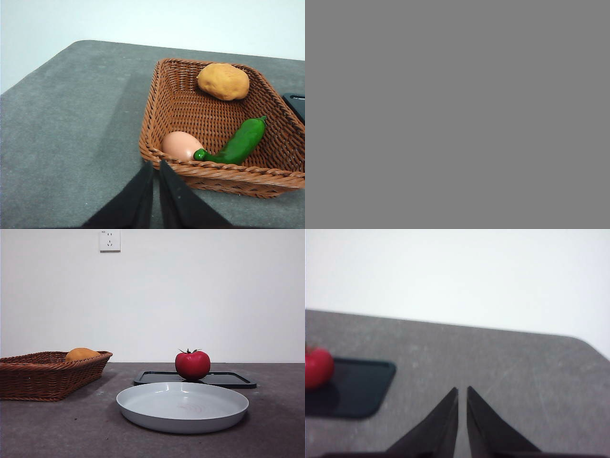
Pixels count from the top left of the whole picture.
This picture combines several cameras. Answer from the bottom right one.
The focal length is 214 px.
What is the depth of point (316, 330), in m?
0.574
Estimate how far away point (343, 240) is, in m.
0.633
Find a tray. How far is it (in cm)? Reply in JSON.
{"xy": [358, 387], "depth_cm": 39.2}
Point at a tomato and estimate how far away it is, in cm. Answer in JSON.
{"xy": [317, 367], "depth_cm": 34.8}
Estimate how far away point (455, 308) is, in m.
0.725
